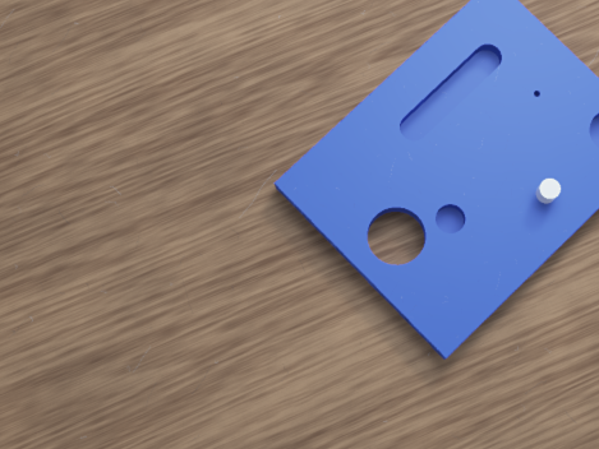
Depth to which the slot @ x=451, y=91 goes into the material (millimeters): 10
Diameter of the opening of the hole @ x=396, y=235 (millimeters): 38
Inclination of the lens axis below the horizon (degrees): 77
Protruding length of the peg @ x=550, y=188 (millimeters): 13
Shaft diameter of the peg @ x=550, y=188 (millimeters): 13
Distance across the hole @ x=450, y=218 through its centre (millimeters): 19
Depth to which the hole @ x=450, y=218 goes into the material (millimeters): 9
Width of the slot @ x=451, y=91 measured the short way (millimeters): 19
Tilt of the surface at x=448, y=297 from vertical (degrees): 90
